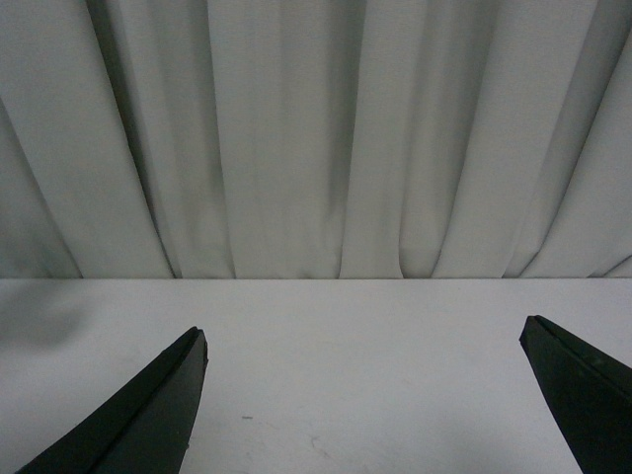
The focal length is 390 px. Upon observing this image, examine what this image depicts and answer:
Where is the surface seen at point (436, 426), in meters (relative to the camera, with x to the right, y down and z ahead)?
(0.113, 0.173, 0.365)

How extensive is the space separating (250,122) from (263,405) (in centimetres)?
28.5

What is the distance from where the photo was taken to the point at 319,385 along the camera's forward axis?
0.41 meters

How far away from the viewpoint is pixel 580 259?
1.720 feet

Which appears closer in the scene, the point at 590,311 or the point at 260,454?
the point at 260,454

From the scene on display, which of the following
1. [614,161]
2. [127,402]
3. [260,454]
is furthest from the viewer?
[614,161]

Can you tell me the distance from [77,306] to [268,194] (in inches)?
11.80

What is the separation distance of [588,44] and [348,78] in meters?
0.23

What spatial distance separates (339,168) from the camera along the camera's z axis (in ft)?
1.48

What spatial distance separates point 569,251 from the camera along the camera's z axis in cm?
51.5

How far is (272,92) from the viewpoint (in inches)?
15.28

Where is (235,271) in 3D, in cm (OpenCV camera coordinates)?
(-11.2, 4.1, 54.4)

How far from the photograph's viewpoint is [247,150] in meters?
0.42

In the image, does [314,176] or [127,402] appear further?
[314,176]

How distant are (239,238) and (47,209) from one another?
241 mm

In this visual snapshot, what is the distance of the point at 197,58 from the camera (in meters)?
0.39

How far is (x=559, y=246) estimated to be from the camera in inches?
20.12
